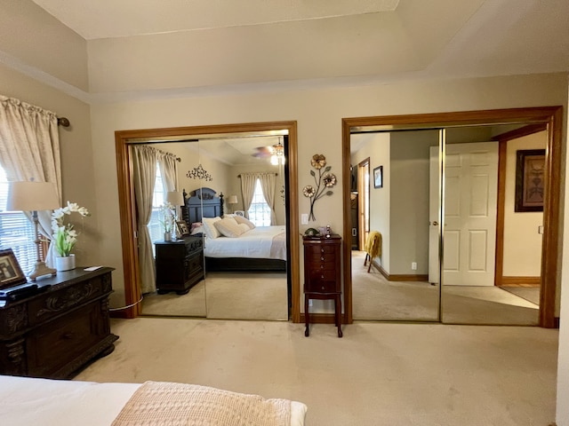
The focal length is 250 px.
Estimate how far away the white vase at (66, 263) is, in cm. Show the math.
Endpoints: (55, 262), (75, 262)
Actual span: about 17.8 cm
Span in the image = 75 - 55 = 20 px
Depth = focal length * actual span / span in the image = 250 * 17.8 / 20 = 222.5 cm
